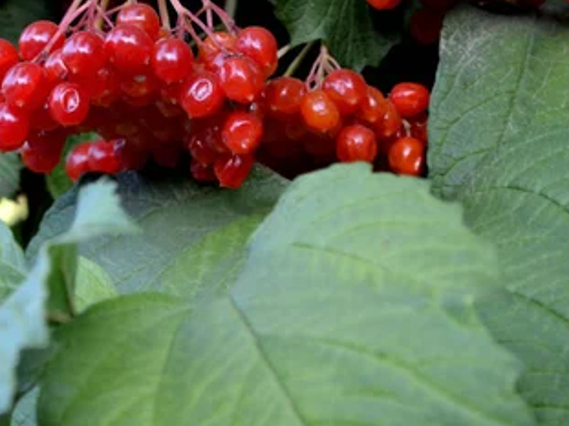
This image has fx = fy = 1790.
**Compute the norm of the vector from the ripe fruit bunch at x=182, y=103 to the green leaf at x=163, y=223. Give it in millimeters. Leave out the unit.**
41

